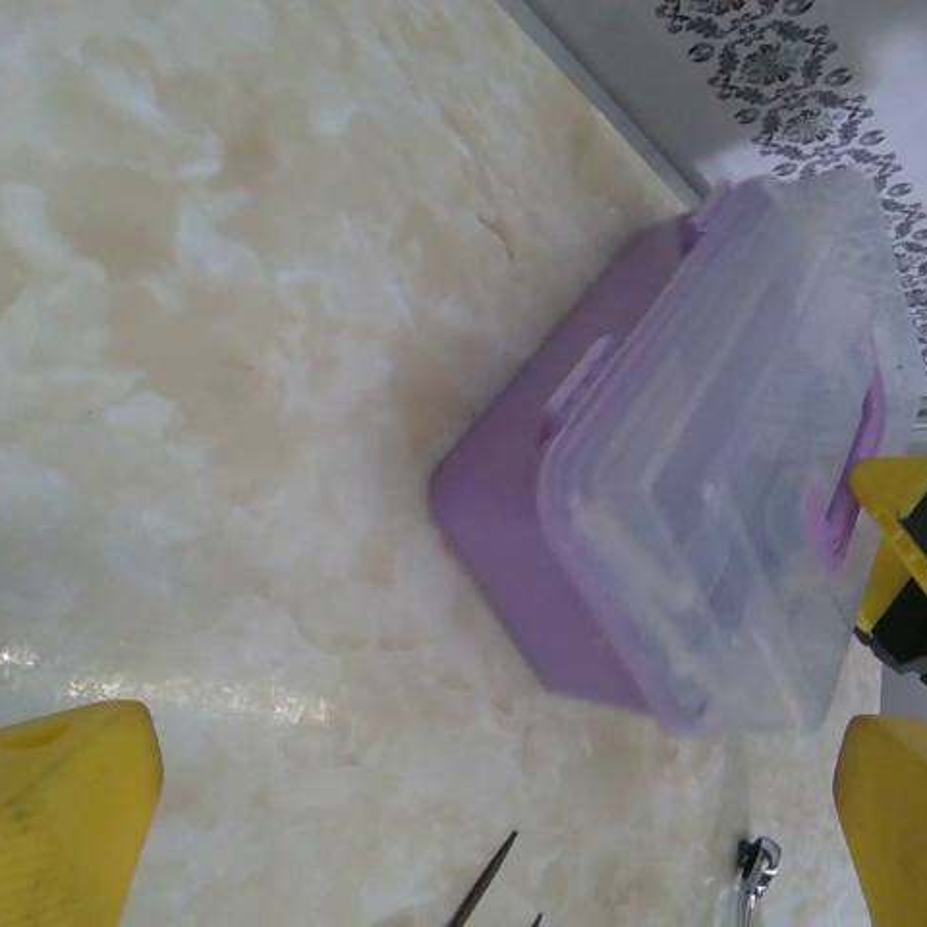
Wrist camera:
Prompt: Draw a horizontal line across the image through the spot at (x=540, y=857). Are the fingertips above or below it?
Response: Above.

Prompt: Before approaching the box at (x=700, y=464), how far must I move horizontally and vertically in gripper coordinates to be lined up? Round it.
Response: 8 centimeters to the right, 5 centimeters down.

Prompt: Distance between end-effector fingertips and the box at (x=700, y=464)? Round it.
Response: About 21 centimeters.

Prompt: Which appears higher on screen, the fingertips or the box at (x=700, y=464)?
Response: The box at (x=700, y=464).

